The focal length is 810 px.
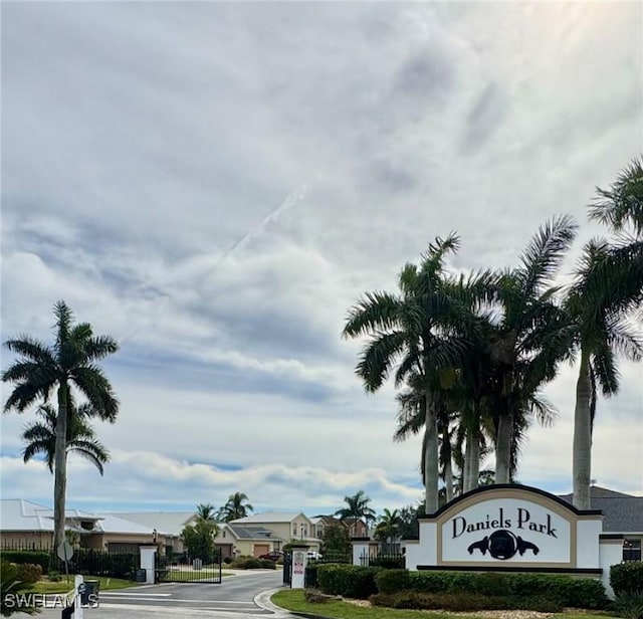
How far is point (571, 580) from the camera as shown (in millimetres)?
23203

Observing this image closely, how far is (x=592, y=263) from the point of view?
2400cm

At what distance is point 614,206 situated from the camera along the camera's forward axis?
23.2m

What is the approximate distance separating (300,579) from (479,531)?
10330mm

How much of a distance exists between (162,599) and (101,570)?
1232 cm

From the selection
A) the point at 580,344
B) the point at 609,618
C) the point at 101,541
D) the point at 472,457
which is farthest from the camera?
the point at 101,541

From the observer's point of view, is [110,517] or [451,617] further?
[110,517]

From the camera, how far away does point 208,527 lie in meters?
68.8

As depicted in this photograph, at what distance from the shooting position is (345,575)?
2698 centimetres

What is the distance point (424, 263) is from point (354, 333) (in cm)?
396

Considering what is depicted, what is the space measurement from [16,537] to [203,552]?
19.4m

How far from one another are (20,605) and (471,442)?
21854 millimetres

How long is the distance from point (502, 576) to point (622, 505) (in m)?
23.2

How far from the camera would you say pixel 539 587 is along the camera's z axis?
23.3 meters

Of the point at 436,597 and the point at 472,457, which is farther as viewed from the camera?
the point at 472,457

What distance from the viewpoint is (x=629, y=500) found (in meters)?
44.7

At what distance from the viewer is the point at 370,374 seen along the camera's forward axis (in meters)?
30.7

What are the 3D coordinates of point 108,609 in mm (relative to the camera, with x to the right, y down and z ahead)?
(-6432, 9035, 24328)

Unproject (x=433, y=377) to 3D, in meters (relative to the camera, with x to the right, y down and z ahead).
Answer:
(4.12, 2.50, 29.73)

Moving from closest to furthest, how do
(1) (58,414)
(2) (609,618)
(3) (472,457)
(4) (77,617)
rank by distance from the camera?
1. (4) (77,617)
2. (2) (609,618)
3. (3) (472,457)
4. (1) (58,414)

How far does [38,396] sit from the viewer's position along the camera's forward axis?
40906 millimetres

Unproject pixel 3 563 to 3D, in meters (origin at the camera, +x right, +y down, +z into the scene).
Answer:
(-5.55, 4.43, 14.09)

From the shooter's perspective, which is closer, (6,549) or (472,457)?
(472,457)
